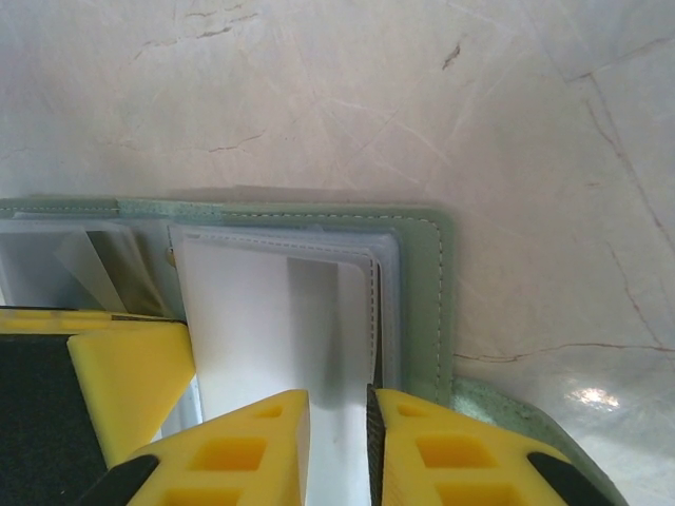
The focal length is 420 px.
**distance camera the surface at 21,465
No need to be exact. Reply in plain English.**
Depth: 83 mm.

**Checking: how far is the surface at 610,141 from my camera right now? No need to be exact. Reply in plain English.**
The camera is 73 mm from the surface at 610,141.

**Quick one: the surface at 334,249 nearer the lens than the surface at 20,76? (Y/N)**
Y

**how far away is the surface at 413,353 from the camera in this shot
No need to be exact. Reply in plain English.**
Maybe 101 mm.

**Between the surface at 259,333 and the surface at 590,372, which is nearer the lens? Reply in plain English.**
The closer one is the surface at 590,372.

